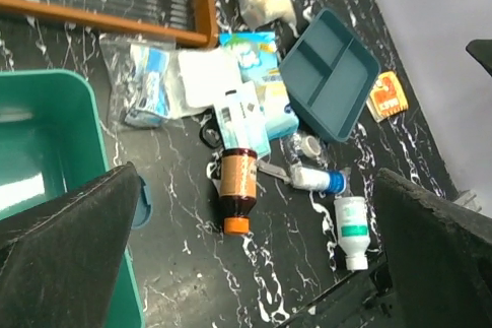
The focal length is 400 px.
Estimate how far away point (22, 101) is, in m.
0.329
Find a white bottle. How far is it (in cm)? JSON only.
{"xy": [353, 238], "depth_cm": 54.8}
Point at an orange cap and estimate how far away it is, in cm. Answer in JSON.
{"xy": [234, 224], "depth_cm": 45.4}
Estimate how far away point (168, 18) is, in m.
0.527
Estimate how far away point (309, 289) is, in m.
0.525
